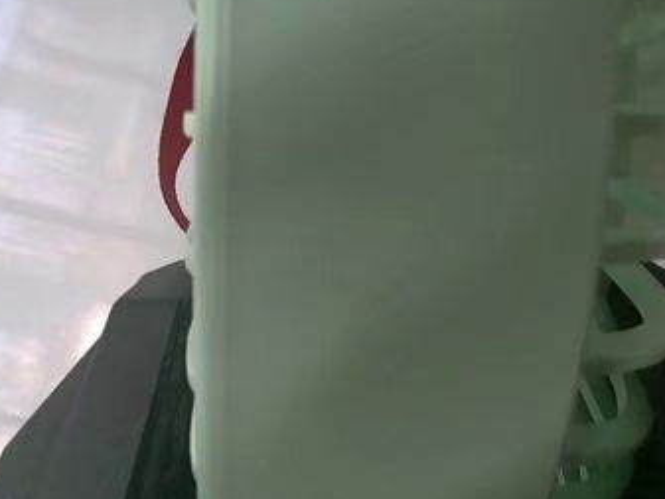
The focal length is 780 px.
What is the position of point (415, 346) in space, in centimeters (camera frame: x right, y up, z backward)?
(0.6, -0.7, -5.7)

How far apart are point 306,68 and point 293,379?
0.074ft

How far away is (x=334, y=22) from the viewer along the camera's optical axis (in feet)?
0.183

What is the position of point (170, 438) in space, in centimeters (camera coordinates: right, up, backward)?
(-1.3, -1.5, -6.2)

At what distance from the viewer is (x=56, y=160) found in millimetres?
909

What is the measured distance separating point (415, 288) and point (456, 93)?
1.5cm

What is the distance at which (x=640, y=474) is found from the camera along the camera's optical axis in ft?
0.229

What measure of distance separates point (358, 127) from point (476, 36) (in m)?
0.011

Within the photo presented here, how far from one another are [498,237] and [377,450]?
0.018m

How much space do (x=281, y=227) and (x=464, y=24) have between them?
0.066 ft

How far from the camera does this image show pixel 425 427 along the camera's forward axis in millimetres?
58

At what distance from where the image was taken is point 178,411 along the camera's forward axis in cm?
6.4

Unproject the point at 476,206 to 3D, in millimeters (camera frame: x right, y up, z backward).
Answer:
(11, 3, -57)

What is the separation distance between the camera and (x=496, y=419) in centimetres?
5.8

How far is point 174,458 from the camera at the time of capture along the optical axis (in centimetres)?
6.1

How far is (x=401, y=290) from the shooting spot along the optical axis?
0.056 m

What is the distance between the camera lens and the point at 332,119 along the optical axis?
56 mm
